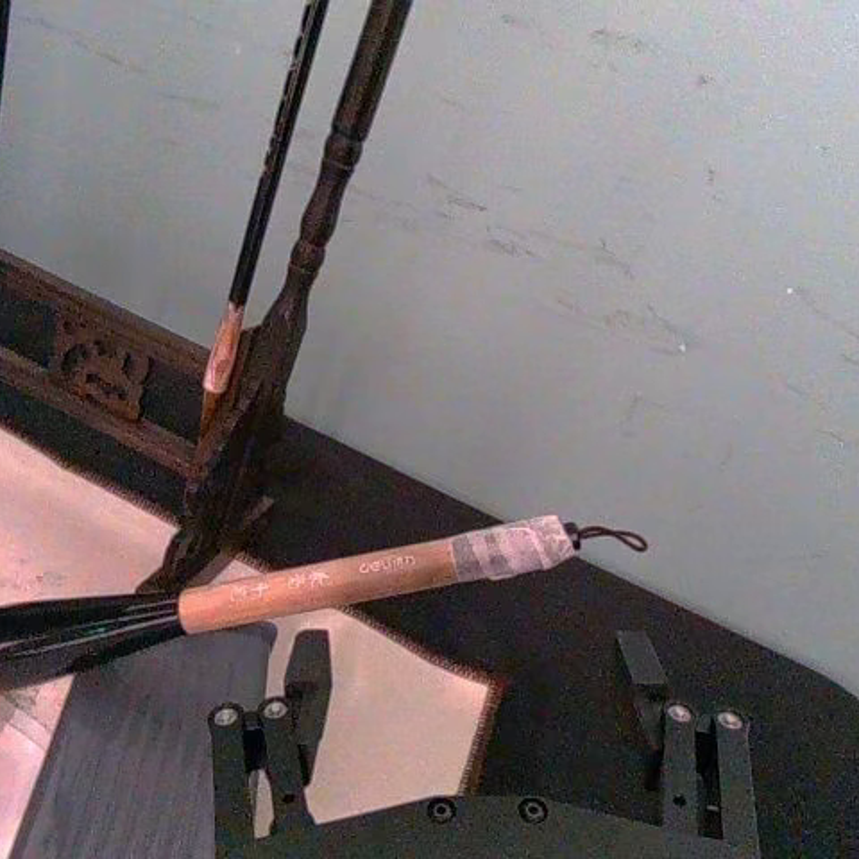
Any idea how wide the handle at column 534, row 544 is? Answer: 0.5 in
